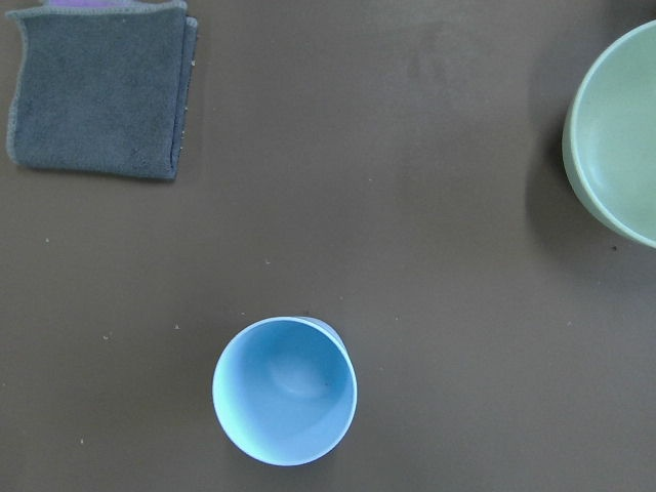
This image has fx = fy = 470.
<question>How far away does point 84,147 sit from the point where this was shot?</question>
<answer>33.5 cm</answer>
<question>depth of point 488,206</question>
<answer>32.2 cm</answer>
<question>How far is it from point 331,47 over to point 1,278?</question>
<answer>29.5 cm</answer>
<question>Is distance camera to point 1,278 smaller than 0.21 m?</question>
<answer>nope</answer>
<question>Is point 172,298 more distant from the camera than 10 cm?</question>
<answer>yep</answer>
